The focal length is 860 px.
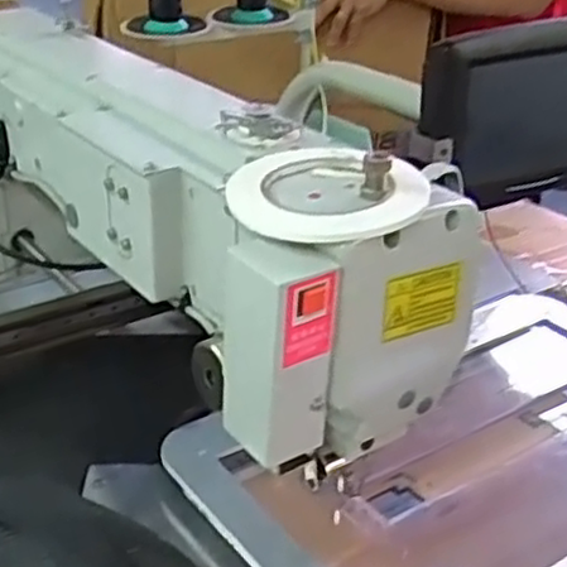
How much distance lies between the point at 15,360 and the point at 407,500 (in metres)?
0.373

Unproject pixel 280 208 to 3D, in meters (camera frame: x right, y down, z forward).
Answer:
(-0.002, -0.043, 0.502)

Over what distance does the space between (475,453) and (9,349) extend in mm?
420

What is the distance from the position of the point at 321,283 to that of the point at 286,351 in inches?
1.66

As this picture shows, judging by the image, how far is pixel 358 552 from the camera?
0.604m

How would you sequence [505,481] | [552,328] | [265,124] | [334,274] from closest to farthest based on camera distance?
[334,274] < [265,124] < [505,481] < [552,328]

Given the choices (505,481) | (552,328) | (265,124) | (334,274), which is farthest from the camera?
(552,328)

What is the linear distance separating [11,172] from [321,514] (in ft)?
1.529

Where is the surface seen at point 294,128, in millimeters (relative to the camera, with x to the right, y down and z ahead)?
(7, -107, 605)

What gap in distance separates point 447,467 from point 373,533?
0.119 m

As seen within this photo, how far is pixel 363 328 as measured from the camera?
501 mm

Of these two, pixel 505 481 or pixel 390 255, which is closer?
pixel 390 255

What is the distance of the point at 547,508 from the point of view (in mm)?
668

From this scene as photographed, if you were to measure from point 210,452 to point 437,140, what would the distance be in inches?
11.99

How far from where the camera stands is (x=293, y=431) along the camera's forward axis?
20.14 inches

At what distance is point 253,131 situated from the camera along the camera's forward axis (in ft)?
2.008

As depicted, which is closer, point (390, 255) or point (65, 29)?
point (390, 255)

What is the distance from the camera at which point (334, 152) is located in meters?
0.551

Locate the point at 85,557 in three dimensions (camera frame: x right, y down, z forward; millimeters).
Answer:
(-113, 157, 480)

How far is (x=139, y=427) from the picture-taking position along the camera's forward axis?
874 millimetres

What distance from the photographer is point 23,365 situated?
78.3 cm

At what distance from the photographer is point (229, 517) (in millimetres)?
596

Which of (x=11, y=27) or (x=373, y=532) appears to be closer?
(x=373, y=532)
